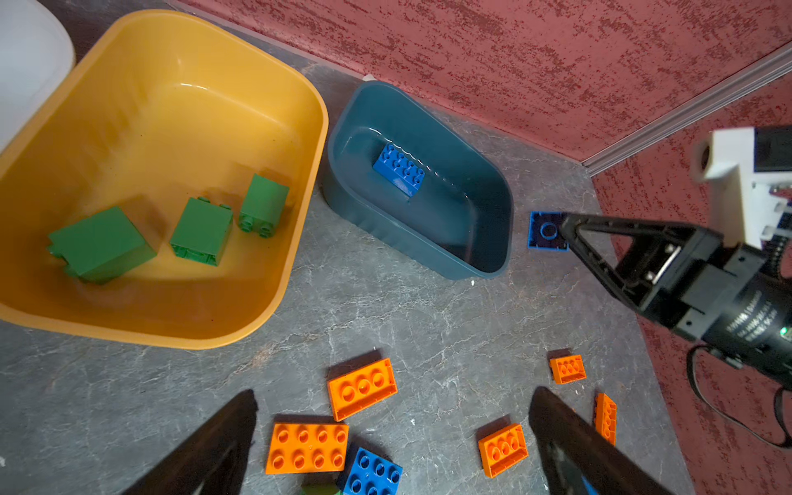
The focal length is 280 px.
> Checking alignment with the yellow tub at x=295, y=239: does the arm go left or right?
left
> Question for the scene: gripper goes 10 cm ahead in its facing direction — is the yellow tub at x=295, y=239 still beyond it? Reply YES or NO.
YES.
